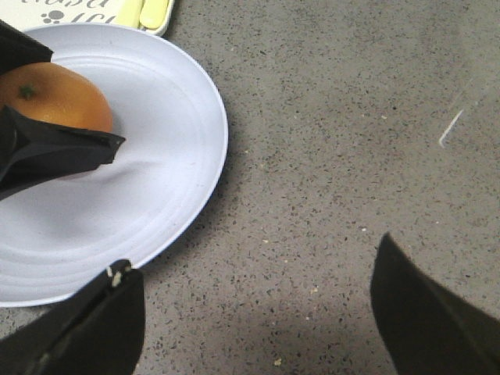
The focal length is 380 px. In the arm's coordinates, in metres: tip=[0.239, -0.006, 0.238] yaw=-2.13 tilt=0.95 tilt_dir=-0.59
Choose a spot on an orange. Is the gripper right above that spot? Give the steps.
Orange: pixel (49, 93)
Going straight down, the gripper lands at: (250, 355)
Error right in the picture ≈ -0.122 m
Error up in the picture ≈ 0.138 m
Picture right, in the arm's axes = (cos(yaw), sin(yaw)) = (cos(-2.13), sin(-2.13)) = (-0.531, -0.848)
Picture up, in the arm's axes = (-sin(yaw), cos(yaw)) = (0.848, -0.531)
Move = error right * picture right + error up * picture up = -0.122 * (-0.531, -0.848) + 0.138 * (0.848, -0.531) = (0.182, 0.030) m
New position = tip + move = (0.239, -0.006) + (0.182, 0.030) = (0.421, 0.024) m
Length of the move = sqrt(0.182^2 + 0.030^2) = 0.184 m
Lined up (within 0.02 m)? 0.184 >= 0.02, so no
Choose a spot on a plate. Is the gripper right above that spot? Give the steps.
Plate: pixel (66, 226)
Going straight down, the gripper lands at: (250, 355)
Error right in the picture ≈ -0.121 m
Error up in the picture ≈ 0.078 m
Picture right, in the arm's axes = (cos(yaw), sin(yaw)) = (cos(-2.13), sin(-2.13)) = (-0.531, -0.848)
Picture up, in the arm's axes = (-sin(yaw), cos(yaw)) = (0.848, -0.531)
Move = error right * picture right + error up * picture up = -0.121 * (-0.531, -0.848) + 0.078 * (0.848, -0.531) = (0.130, 0.061) m
New position = tip + move = (0.239, -0.006) + (0.130, 0.061) = (0.369, 0.055) m
Length of the move = sqrt(0.130^2 + 0.061^2) = 0.144 m
Lined up (within 0.02 m)? 0.144 >= 0.02, so no
